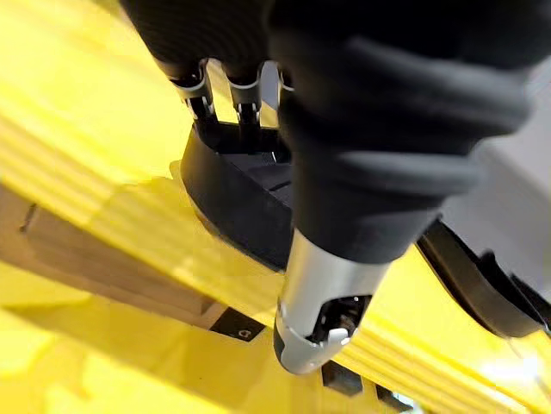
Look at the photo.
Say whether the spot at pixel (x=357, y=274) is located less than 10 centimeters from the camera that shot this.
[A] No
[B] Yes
B

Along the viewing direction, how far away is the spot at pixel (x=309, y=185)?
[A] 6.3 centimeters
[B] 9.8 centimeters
A

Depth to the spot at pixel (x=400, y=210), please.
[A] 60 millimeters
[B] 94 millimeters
A

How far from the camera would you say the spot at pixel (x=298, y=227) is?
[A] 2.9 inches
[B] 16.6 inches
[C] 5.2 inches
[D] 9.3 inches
A

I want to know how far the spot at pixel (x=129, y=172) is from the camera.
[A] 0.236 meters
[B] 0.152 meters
B

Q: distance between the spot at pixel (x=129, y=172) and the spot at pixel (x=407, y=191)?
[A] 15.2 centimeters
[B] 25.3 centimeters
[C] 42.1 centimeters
A

